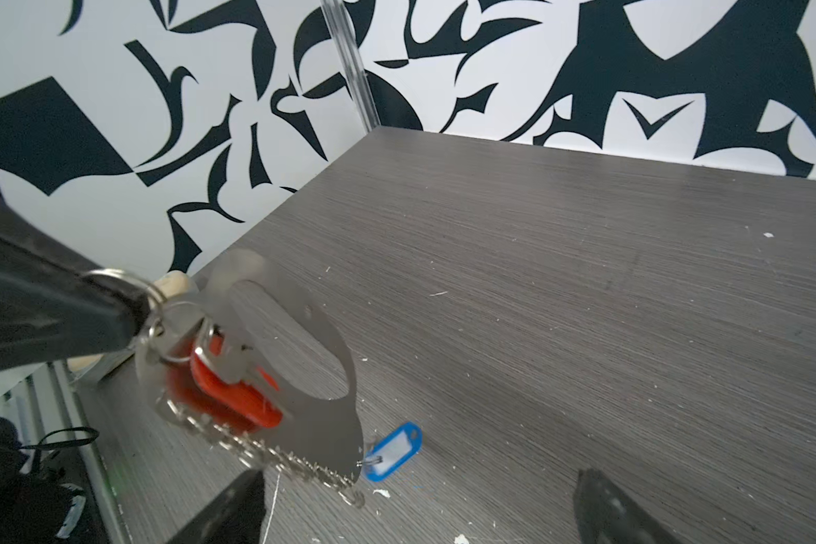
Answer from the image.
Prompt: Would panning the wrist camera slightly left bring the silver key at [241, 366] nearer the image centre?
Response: yes

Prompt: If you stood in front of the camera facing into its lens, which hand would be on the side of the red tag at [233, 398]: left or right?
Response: right

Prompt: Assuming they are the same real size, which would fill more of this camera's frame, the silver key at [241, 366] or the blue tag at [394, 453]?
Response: the silver key

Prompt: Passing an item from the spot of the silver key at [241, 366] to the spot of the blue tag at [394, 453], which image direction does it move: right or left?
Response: right

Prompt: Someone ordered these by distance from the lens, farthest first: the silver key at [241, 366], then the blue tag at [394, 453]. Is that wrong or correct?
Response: wrong

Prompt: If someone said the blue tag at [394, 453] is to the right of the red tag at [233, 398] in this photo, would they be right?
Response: yes

